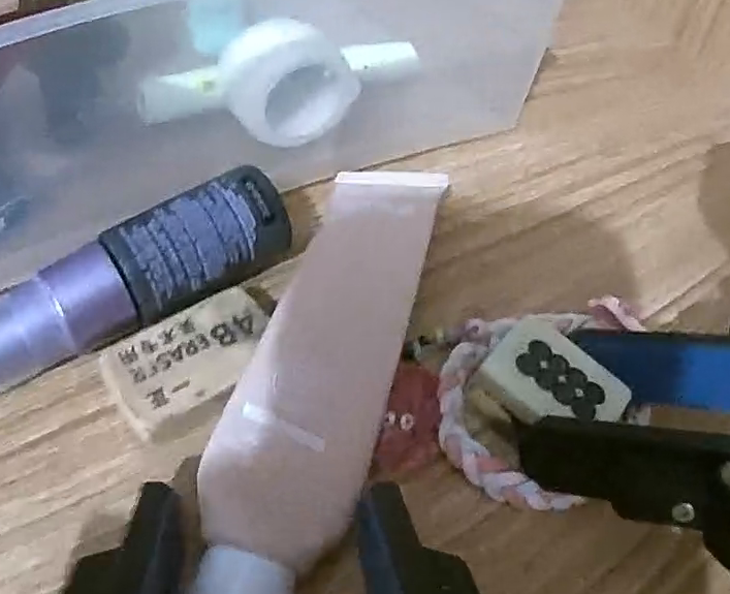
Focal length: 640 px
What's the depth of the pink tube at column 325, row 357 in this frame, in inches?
5 inches
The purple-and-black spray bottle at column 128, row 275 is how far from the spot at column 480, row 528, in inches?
4 inches
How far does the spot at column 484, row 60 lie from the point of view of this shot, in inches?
8 inches
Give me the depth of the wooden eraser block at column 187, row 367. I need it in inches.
5 inches
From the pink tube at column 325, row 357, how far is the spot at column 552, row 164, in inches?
5 inches
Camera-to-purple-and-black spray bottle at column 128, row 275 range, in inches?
5 inches
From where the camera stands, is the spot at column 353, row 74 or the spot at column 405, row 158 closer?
The spot at column 353, row 74
